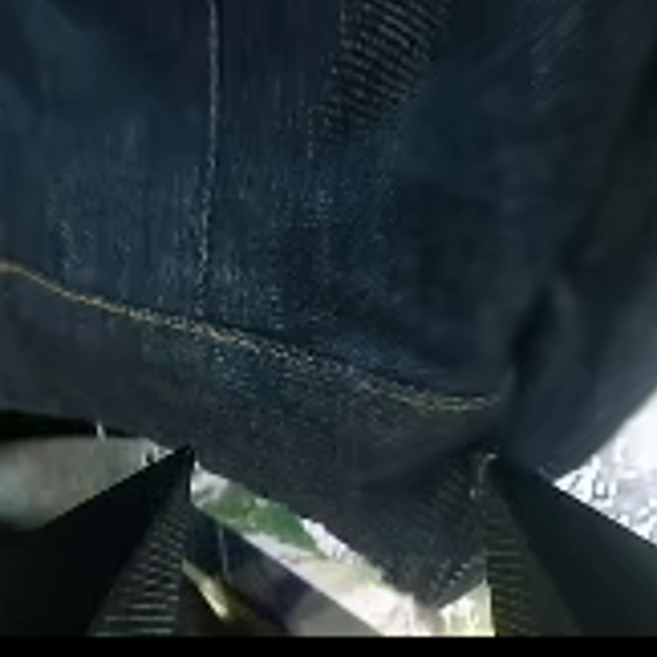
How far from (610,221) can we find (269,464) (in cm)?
8.0

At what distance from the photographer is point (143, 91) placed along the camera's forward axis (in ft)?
0.581

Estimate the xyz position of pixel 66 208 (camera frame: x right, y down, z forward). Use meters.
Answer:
(-0.052, -0.024, 0.193)

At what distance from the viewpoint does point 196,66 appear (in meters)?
0.168

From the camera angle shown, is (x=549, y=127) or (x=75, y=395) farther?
(x=75, y=395)

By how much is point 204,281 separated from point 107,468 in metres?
0.252

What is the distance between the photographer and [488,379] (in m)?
0.163

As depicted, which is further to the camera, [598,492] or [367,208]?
[598,492]

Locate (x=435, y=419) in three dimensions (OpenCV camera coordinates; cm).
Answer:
(1.8, 1.5, 16.6)

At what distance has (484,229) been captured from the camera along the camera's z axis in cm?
15.0

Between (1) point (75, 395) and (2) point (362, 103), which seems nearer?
(2) point (362, 103)

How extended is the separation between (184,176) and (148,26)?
0.028 meters

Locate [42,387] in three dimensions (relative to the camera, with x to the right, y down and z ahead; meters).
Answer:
(-0.065, 0.013, 0.221)

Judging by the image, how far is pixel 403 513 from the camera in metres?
0.184

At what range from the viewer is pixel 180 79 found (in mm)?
171

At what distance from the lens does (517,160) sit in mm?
144

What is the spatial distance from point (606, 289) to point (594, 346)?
11 mm

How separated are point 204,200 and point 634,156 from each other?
73 mm

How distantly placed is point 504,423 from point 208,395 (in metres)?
0.056

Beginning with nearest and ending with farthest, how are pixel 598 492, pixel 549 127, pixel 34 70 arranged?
pixel 549 127 < pixel 34 70 < pixel 598 492

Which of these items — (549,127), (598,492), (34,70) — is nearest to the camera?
(549,127)

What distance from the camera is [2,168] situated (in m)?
0.205

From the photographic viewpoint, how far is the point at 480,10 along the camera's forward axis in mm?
137
